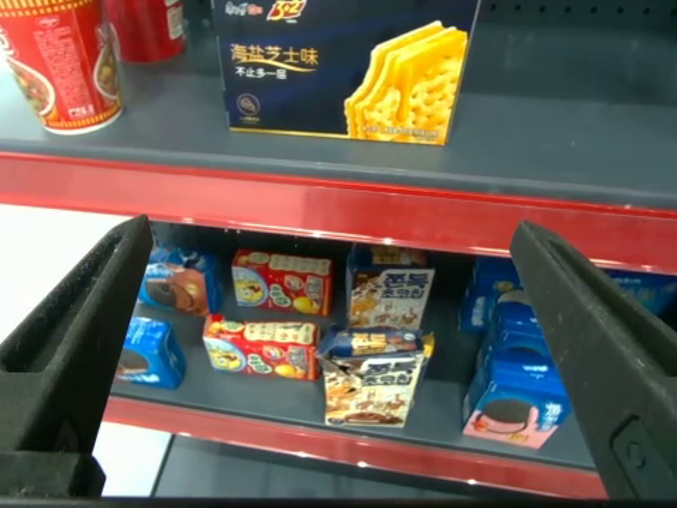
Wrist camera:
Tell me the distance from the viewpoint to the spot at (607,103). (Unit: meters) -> It's 0.395 m away.
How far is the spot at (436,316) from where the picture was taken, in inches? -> 29.6 in, roughly.
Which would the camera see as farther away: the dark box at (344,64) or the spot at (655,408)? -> The more distant is the dark box at (344,64).
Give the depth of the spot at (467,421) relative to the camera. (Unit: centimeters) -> It's about 60.1 cm away.
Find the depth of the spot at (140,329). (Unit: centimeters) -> Looks like 61.8 cm.
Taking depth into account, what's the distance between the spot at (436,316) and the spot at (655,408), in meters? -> ~0.685 m
